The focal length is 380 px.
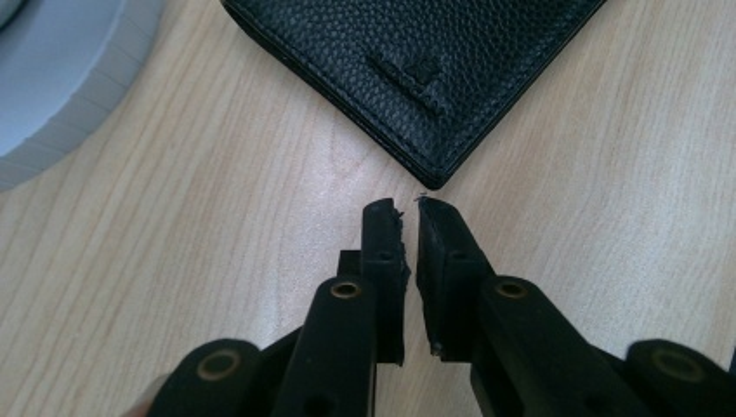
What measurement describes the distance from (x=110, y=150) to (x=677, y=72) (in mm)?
193

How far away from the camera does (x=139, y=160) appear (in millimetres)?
129

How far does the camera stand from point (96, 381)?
120 millimetres

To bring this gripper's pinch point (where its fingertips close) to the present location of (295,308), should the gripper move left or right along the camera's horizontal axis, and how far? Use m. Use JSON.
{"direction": "left", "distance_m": 0.033}

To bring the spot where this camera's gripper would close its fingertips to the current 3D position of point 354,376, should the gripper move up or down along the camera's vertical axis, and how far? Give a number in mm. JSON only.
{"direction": "down", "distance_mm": 17}

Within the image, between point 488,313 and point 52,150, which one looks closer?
point 488,313

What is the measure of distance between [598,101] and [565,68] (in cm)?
1.5

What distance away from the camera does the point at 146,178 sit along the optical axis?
12.8 centimetres

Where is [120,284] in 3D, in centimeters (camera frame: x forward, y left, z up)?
(12.4, 8.1, -2.5)

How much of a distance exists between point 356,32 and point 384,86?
2.0cm

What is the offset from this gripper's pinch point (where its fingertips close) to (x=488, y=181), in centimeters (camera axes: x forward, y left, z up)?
(0.8, -2.9, 1.5)

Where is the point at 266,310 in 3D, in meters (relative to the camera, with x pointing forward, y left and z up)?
(0.120, 0.032, -0.033)

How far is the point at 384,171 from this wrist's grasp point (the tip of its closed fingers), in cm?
2.2

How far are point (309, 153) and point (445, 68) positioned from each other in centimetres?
5.0

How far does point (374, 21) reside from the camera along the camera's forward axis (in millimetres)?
116

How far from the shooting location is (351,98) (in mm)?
112

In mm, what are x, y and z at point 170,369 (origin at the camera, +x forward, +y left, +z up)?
(119, 62, -52)

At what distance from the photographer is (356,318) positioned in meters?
0.064

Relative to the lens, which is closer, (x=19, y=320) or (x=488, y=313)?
(x=488, y=313)

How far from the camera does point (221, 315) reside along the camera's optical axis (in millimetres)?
120

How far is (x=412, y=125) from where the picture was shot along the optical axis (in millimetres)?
110

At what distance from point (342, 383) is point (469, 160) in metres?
0.089

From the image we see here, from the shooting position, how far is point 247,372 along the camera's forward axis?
0.056 meters

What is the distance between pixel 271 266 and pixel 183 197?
0.039m
